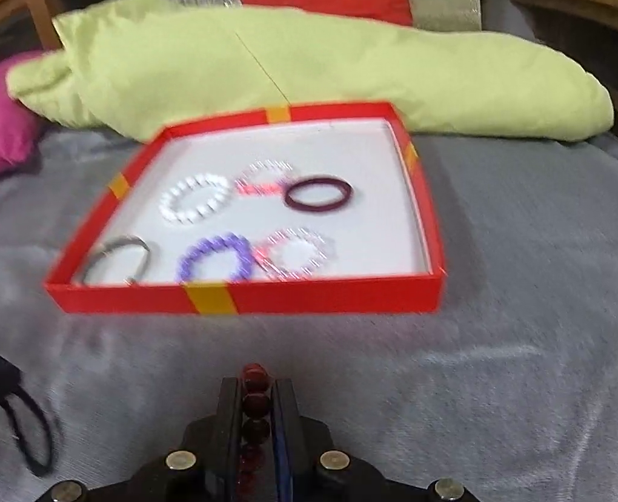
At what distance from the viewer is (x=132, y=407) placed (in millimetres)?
171

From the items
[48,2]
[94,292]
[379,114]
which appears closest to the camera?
[94,292]

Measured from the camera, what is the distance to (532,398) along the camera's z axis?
6.10 inches

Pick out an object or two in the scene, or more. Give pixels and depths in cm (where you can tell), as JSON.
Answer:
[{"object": "red bracelet", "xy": [254, 373]}, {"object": "tray", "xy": [306, 298], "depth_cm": 20.0}]

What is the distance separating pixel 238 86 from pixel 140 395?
0.358 metres

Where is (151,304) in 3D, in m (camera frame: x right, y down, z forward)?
(-0.098, 0.033, 0.215)

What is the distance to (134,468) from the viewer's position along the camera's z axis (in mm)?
143

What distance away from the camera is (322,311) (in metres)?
0.207

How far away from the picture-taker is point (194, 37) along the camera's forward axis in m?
0.389

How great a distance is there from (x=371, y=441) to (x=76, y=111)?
55.2 centimetres

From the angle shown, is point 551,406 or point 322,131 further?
point 322,131

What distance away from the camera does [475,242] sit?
247 millimetres

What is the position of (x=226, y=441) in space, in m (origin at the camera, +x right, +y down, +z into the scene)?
(-0.019, 0.047, 0.082)

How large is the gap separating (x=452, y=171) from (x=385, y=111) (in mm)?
106

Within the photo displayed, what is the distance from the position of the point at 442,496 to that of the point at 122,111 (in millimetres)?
503

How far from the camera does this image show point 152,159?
0.382 metres

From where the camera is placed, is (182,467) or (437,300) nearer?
(182,467)

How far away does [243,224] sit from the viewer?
0.276 metres
